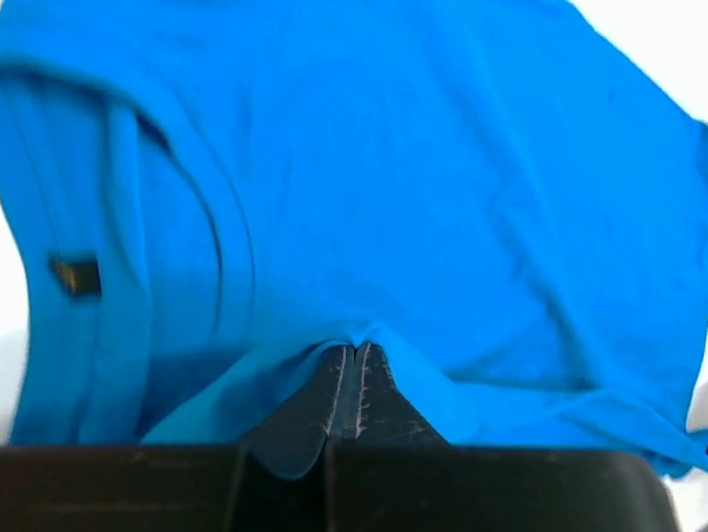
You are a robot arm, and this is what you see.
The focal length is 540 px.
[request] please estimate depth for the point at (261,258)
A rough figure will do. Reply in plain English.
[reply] The point at (261,258) appears at a camera distance of 25 cm.
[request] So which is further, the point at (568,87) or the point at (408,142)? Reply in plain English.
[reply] Between the point at (408,142) and the point at (568,87), the one that lies farther from the camera is the point at (568,87).
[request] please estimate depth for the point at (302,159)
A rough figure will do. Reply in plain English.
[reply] The camera sees the point at (302,159) at a depth of 26 cm.
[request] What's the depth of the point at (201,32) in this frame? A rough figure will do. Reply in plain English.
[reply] The point at (201,32) appears at a camera distance of 23 cm.
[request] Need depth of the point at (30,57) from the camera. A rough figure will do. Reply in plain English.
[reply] From the viewpoint of this photo, the point at (30,57) is 19 cm away.
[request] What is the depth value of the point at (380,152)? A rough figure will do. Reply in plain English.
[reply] Seen from the camera, the point at (380,152) lies at a depth of 28 cm.
